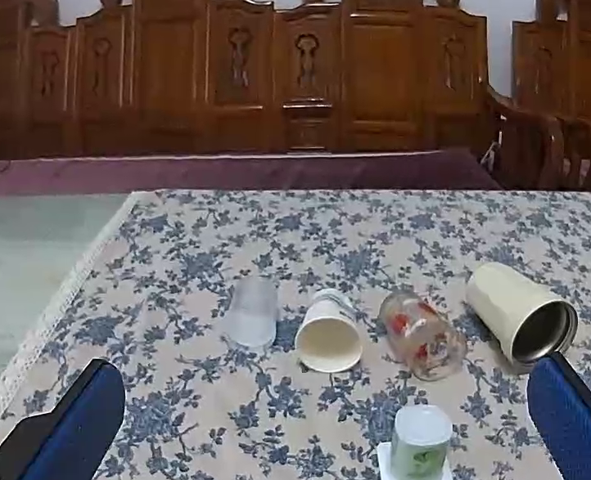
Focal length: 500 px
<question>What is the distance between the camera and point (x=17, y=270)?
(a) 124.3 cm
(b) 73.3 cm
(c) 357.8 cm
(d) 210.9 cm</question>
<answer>(b)</answer>
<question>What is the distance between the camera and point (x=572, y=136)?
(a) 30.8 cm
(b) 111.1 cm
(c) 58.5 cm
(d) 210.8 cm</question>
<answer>(b)</answer>
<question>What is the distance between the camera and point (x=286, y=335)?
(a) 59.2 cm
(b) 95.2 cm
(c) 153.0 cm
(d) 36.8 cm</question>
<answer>(a)</answer>
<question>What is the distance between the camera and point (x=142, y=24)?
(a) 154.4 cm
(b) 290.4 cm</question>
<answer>(a)</answer>
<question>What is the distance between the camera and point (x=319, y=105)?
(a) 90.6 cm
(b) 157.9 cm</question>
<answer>(b)</answer>
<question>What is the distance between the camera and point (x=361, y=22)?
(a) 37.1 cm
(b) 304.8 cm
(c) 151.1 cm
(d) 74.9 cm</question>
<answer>(c)</answer>
